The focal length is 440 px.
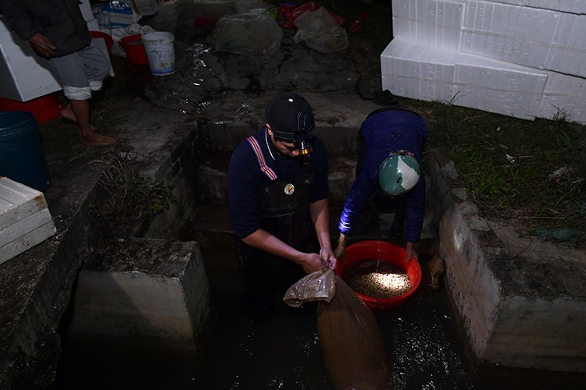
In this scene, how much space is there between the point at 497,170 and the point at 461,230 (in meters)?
0.78

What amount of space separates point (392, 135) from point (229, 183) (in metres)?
1.53

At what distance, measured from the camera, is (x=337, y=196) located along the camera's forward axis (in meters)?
4.88

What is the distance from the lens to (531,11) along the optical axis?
4.42m

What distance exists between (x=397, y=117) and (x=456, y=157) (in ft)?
2.74

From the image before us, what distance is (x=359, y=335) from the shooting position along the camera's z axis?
3.02 m

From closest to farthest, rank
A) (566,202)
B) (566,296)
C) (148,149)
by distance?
(566,296) → (566,202) → (148,149)

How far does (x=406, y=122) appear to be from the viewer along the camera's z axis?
12.6ft

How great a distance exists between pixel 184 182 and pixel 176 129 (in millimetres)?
641

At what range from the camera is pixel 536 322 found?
3.12 meters

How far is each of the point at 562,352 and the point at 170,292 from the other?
2992 millimetres

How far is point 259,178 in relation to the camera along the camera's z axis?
2.92 meters

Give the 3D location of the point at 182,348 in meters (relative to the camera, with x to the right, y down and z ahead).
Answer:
(-0.94, 1.31, 3.73)

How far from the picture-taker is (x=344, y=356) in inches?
122

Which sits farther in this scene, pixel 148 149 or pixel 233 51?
pixel 233 51

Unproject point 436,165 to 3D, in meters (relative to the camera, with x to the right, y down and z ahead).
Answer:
(1.45, -0.30, 4.42)

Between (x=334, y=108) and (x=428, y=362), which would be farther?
(x=334, y=108)

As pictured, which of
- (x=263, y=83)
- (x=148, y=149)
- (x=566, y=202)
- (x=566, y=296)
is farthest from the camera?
(x=263, y=83)

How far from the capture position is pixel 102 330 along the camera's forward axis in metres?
3.74

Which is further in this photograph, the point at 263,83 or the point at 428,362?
the point at 263,83

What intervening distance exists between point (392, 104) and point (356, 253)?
2.11 m

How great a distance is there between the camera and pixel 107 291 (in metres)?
3.43

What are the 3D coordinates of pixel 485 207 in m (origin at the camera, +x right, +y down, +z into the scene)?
(1.65, 0.10, 3.74)
